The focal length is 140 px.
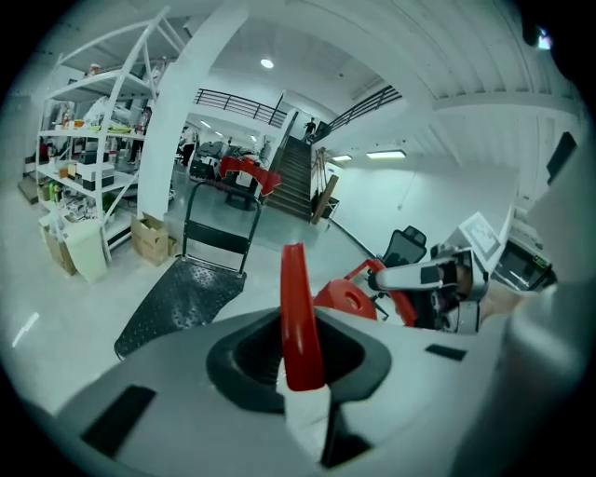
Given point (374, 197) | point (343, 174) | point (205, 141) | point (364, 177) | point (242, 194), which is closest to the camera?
point (242, 194)

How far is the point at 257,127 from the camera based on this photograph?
5205 mm

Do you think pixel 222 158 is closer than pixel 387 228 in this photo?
Yes

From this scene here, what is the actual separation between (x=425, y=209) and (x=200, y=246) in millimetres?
3522

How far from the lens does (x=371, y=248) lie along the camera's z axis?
304.1 centimetres

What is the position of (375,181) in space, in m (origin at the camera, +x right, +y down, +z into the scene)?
(2.197, -1.557, 3.389)

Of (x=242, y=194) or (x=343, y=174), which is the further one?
(x=343, y=174)

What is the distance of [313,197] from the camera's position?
388.4 centimetres

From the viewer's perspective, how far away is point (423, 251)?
1.394 meters

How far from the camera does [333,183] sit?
3052 mm

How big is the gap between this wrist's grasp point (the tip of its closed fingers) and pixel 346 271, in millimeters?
1892

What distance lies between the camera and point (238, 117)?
488.2 cm

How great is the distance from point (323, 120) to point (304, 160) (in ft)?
14.128

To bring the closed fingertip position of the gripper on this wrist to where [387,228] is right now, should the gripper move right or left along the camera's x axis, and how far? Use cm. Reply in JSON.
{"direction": "right", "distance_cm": 200.4}

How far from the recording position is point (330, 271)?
174.3 centimetres

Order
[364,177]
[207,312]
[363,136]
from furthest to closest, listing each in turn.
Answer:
[364,177] > [363,136] > [207,312]

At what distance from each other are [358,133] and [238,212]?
10.343ft

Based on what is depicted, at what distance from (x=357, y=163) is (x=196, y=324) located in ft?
18.337

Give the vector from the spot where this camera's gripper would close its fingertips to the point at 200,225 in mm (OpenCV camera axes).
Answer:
(-688, -139, 781)

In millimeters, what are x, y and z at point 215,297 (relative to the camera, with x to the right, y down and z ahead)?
(-545, 409, 837)

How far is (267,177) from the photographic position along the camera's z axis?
199.3 centimetres

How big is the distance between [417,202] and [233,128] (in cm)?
806.1

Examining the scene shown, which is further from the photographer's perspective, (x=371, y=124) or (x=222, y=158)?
(x=371, y=124)

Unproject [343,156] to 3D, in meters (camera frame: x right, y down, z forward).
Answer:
(1.589, -2.711, 4.180)

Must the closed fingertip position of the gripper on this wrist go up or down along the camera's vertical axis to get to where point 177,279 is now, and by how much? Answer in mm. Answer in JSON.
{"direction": "down", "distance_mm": 237}

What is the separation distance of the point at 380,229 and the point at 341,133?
2.887m

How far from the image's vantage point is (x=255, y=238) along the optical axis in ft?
5.276
